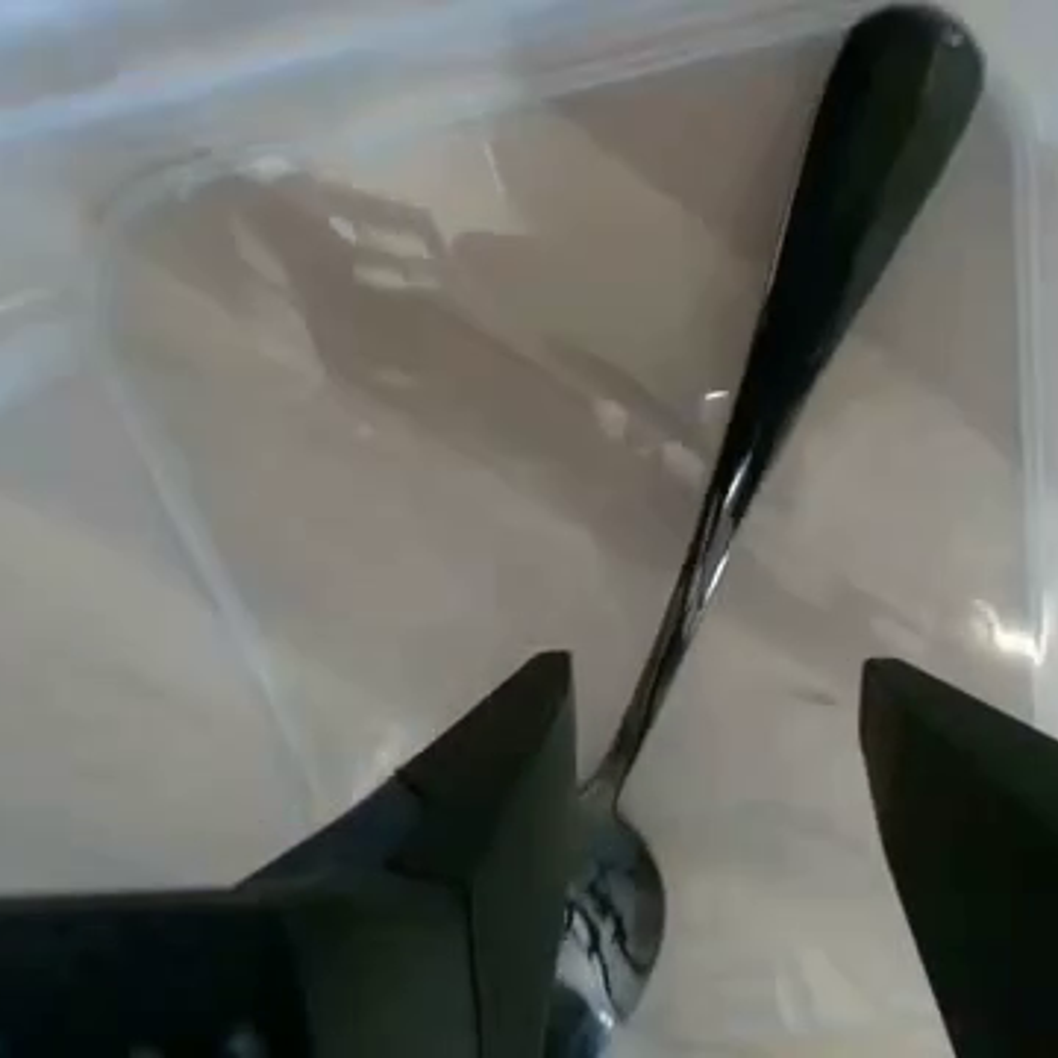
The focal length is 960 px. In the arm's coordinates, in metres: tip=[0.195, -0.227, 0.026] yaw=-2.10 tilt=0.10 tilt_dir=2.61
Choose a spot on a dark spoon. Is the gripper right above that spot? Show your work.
Dark spoon: pixel (768, 383)
Going straight down, the gripper lands at: (724, 539)
Error right in the image ~ 0.005 m
Error up in the image ~ 0.026 m
Image right, in the arm's axes = (cos(yaw), sin(yaw)) = (cos(-2.10), sin(-2.10)) = (-0.505, -0.863)
Image up, in the arm's axes = (-sin(yaw), cos(yaw)) = (0.863, -0.505)
Move = error right * image right + error up * image up = 0.005 * (-0.505, -0.863) + 0.026 * (0.863, -0.505) = (0.020, -0.017) m
Target = tip + move = (0.195, -0.227) + (0.020, -0.017) = (0.215, -0.244) m
Distance to move = sqrt(0.020**2 + (-0.017)**2) = 0.026 m
Lined up (within 0.02 m)? 0.026 >= 0.02, so no
